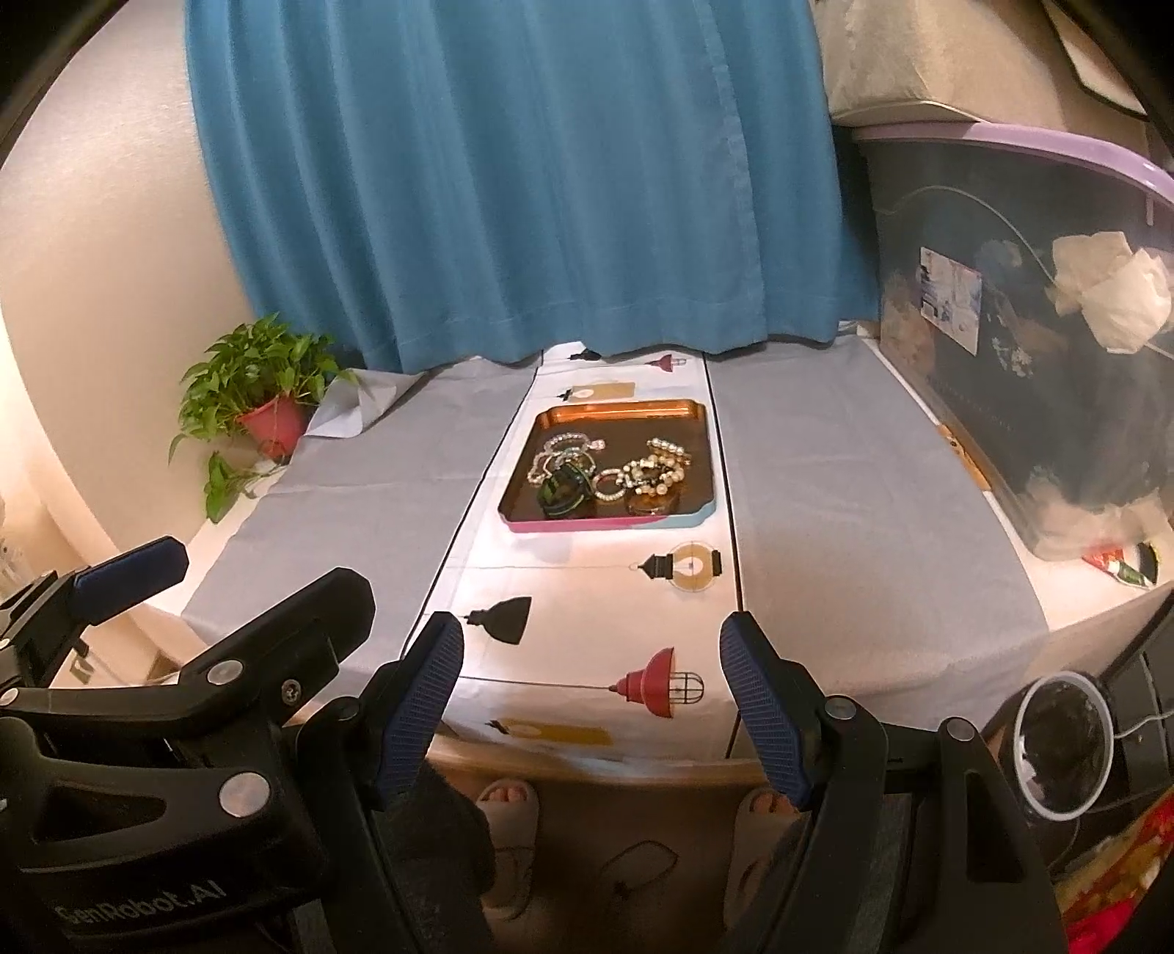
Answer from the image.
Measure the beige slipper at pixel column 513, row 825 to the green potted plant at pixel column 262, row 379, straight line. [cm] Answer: 93.7 centimeters
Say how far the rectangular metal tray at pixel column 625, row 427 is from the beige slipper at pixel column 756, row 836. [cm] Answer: 66.9 centimeters
